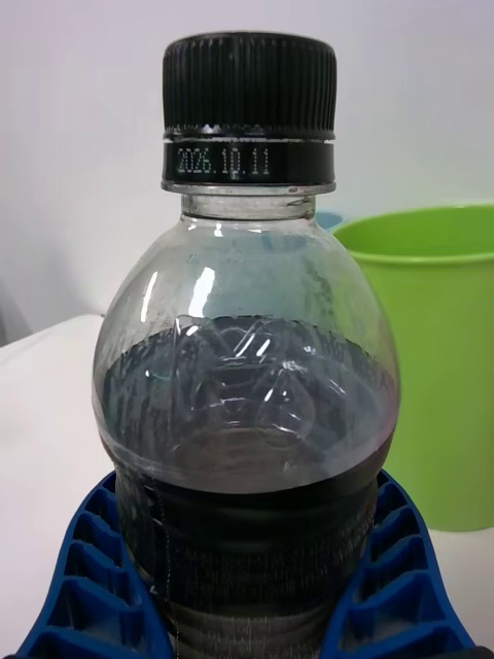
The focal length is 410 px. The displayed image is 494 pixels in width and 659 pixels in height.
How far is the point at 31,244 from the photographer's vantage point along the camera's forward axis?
1.055 metres

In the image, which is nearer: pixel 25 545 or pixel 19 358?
pixel 25 545

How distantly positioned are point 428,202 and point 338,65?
15.2 cm

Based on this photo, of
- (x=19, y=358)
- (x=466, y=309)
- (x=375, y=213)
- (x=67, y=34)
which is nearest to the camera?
(x=466, y=309)

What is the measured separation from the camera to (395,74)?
0.344 m

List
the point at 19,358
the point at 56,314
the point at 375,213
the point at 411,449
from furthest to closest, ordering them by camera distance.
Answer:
the point at 56,314 > the point at 19,358 > the point at 375,213 > the point at 411,449

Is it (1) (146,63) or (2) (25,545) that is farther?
(1) (146,63)

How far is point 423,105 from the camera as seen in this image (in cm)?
33.9

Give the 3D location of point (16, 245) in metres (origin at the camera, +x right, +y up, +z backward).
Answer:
(-0.633, 0.244, -1.124)

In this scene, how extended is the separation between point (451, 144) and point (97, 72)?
1.727 feet

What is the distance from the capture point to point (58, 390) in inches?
25.54

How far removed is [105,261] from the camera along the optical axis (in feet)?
2.708

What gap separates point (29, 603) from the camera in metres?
0.317

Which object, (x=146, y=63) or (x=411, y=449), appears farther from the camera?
(x=146, y=63)

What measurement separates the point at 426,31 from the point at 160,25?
32.7cm

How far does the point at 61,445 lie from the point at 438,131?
532 mm

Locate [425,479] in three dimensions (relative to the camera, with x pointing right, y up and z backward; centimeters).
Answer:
(13.6, -11.0, -30.0)

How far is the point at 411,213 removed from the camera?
357mm

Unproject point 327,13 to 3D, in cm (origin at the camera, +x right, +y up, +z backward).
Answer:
(7.6, 28.7, -35.9)

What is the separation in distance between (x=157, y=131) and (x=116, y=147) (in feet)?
0.378

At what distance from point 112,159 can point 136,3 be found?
223mm

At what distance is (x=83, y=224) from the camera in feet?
2.704

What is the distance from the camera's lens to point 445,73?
12.63 inches
